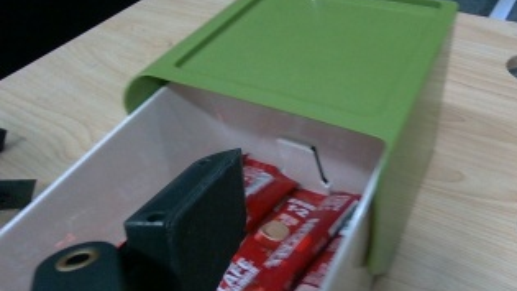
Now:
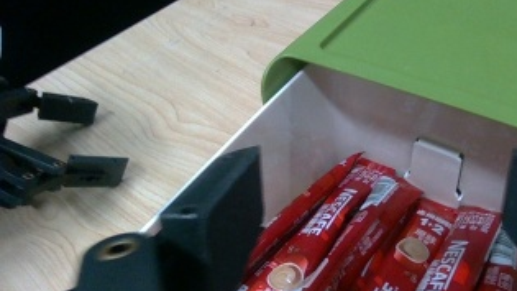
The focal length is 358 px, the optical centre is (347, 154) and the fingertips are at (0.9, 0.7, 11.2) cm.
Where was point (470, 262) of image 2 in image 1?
[314, 235]
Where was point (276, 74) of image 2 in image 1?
[138, 91]
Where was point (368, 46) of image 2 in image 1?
[218, 62]
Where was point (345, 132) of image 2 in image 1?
[226, 138]
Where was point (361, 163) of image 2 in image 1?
[248, 164]
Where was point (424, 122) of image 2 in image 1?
[270, 122]
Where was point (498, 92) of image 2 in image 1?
[310, 92]
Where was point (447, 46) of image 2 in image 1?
[282, 58]
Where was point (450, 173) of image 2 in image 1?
[310, 164]
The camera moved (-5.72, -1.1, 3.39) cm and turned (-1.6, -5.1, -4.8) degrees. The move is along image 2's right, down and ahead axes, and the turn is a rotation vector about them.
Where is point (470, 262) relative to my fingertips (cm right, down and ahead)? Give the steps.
Same point in image 1: (314, 235)
Lens distortion: small
Corrected for the turn = (314, 235) rotated by (1.6, 5.1, 4.8) degrees = (340, 223)
Parallax in x = 340 − 470 = -130 px
Pixels from centre = 340 − 347 = -7 px
Depth = (focal length × move right − pixels from centre × move ahead) ÷ parallax = (358 × (-5.72) − (-7) × 3.39) ÷ (-130) = (-2047.76 − (-23.73)) ÷ (-130) = -2024.03 ÷ (-130) = 15.6 cm
Right of the camera = (x − centre x) × depth ÷ focal length = (470 − 347) × 15.6 ÷ 358 = 5.4 cm
Down from the camera = (y − centre y) × depth ÷ focal length = (262 − 154) × 15.6 ÷ 358 = 4.7 cm
From the fingertips = (right, down, depth) − fingertips = (5.4, 4.7, 15.6) − (0.9, 0.7, 11.2) = (4.5, 4.0, 4.4) cm
Is that point where the fingertips would close? no
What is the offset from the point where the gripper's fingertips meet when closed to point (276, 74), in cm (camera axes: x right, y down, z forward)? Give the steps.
Same point in image 1: (138, 91)
Lens distortion: small
Corrected for the turn = (138, 91) rotated by (1.6, 5.1, 4.8) degrees = (184, 68)
Parallax in x = 184 − 276 = -92 px
Pixels from centre = 184 − 347 = -163 px
Depth = (focal length × move right − pixels from centre × move ahead) ÷ parallax = (358 × (-5.72) − (-163) × 3.39) ÷ (-92) = (-2047.76 − (-552.57)) ÷ (-92) = -1495.19 ÷ (-92) = 16.3 cm
Right of the camera = (x − centre x) × depth ÷ focal length = (276 − 347) × 16.3 ÷ 358 = -3.2 cm
Down from the camera = (y − centre y) × depth ÷ focal length = (74 − 154) × 16.3 ÷ 358 = -3.6 cm
From the fingertips = (right, down, depth) − fingertips = (-3.2, -3.6, 16.3) − (0.9, 0.7, 11.2) = (-4.1, -4.3, 5.1) cm
Is that point where the fingertips would close? no
